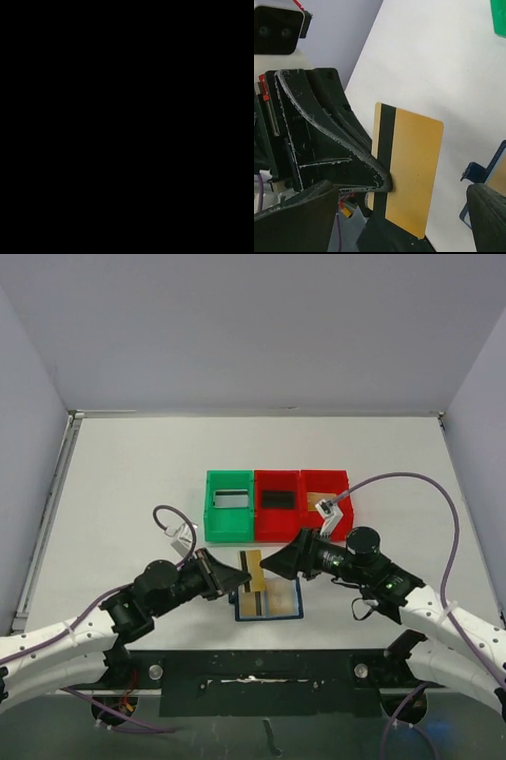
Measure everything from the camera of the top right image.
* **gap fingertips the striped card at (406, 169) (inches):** 1
